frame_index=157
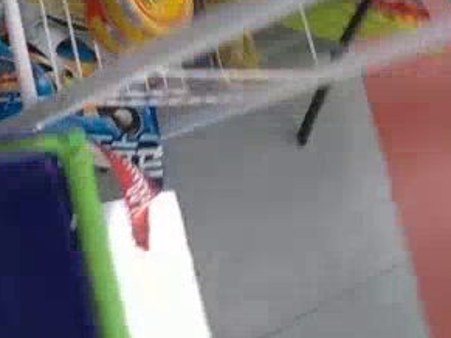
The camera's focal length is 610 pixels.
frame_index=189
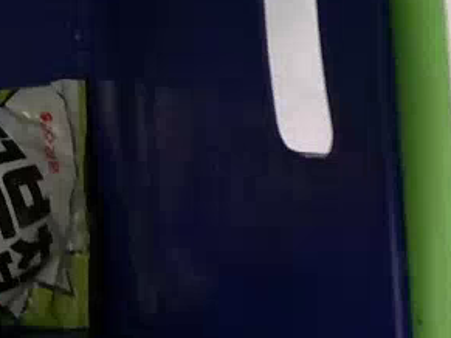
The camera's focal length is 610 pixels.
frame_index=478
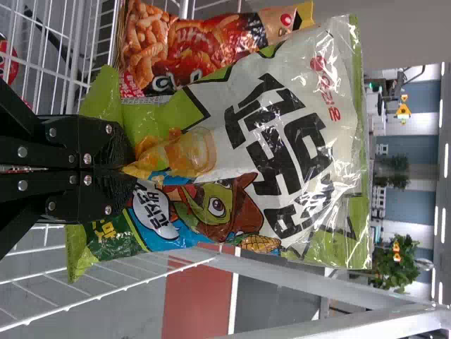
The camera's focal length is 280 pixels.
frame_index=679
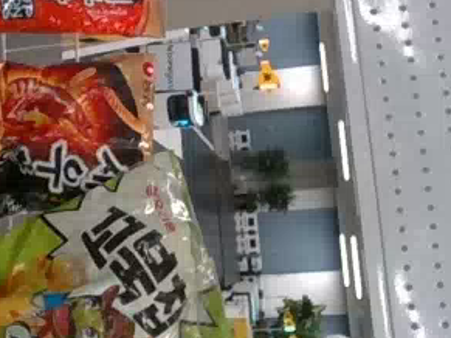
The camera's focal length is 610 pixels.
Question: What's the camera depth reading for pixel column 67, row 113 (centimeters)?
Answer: 48.5 cm.

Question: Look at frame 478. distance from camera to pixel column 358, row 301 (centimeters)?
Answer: 25.1 cm.

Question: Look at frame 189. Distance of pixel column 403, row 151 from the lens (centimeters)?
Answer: 17.0 cm.

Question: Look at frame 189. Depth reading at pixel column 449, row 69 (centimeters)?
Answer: 17.0 cm.

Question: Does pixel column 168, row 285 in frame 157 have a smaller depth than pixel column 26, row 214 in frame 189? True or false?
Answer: False.

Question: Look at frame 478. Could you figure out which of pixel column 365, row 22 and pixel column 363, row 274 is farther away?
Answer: Pixel column 363, row 274.

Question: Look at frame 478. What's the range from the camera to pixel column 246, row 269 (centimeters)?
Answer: 30.9 cm.

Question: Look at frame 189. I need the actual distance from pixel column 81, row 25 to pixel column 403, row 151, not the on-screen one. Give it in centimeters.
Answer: 32.1 cm.

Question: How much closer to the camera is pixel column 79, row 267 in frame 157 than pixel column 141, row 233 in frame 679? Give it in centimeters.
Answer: 16.9 cm.

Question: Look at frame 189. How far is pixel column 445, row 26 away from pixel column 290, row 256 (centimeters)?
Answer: 9.2 cm.

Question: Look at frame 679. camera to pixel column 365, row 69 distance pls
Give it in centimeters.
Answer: 54.6 cm.

